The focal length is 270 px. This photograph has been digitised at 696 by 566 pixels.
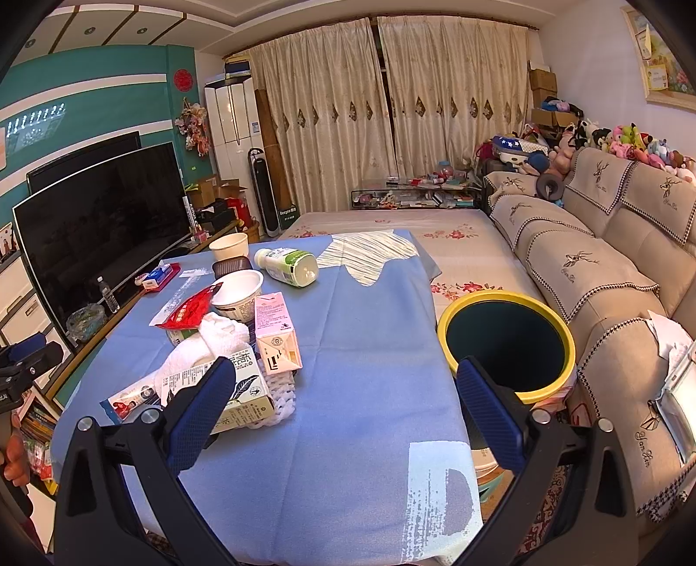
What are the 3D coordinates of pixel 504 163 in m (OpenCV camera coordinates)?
(1.317, -1.008, 1.813)

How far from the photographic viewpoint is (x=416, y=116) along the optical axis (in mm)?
2343

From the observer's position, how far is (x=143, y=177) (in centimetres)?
145.3

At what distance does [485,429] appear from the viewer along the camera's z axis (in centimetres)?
7.7

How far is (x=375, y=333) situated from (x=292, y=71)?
121.13 inches

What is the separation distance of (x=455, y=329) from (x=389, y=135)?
8.765 feet

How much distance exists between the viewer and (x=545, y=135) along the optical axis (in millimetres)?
1689

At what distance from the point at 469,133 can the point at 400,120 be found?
0.734 meters

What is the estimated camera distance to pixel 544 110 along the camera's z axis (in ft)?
5.009

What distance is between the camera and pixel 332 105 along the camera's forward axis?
7.775 ft

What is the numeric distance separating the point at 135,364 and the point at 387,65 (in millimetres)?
3006

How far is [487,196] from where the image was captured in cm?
208.2

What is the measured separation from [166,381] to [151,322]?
25.4 cm

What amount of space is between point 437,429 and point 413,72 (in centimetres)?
298.3

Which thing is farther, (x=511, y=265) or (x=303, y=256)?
(x=511, y=265)

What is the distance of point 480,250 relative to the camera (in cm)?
157.9

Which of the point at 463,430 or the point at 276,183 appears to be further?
the point at 276,183

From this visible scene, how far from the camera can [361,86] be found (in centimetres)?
224.2

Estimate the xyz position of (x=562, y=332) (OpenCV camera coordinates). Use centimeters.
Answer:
(34.8, 7.8, 32.7)

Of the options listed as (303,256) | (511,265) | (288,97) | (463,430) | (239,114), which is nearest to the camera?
(463,430)

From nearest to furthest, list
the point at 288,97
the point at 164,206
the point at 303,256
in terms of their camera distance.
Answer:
the point at 303,256
the point at 164,206
the point at 288,97

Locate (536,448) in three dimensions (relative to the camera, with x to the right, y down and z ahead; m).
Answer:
(0.051, 0.044, 0.048)

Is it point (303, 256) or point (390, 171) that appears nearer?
point (303, 256)
